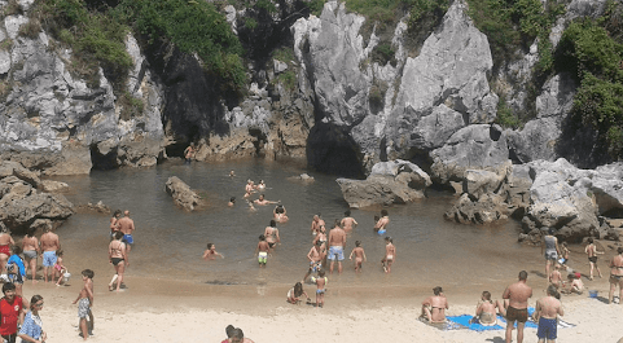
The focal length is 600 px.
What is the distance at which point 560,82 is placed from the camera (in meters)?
27.4

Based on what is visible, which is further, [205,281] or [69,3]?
[69,3]

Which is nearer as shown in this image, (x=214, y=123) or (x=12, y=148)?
(x=12, y=148)

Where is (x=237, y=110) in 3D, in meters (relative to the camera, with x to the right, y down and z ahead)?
(-4.78, -3.94, 38.39)

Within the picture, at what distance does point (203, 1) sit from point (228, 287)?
82.3 feet

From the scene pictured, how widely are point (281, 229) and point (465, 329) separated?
9.27 metres

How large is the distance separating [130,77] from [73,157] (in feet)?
18.3

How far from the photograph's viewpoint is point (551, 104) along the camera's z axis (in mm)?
27416

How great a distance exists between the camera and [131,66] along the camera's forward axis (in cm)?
3139

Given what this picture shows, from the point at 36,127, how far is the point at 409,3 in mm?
19655

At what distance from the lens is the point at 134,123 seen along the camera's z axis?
106ft

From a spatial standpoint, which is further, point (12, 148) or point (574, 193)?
point (12, 148)

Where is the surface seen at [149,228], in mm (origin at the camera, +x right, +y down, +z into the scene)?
(-5475, 1927, 19957)

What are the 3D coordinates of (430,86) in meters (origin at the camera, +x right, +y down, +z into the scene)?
(5.76, -4.15, 29.28)

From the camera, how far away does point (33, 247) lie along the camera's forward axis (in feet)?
46.8

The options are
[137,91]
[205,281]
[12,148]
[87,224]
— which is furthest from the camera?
[137,91]

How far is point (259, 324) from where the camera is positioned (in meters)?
12.2

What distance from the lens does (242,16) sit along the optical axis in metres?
40.1

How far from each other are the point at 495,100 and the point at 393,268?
1502 cm

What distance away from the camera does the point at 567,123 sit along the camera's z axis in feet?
88.1

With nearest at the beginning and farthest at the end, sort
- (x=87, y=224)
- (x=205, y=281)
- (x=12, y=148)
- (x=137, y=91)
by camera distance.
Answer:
(x=205, y=281), (x=87, y=224), (x=12, y=148), (x=137, y=91)

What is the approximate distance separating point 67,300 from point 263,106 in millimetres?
27613

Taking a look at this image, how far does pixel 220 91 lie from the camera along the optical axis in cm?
3764
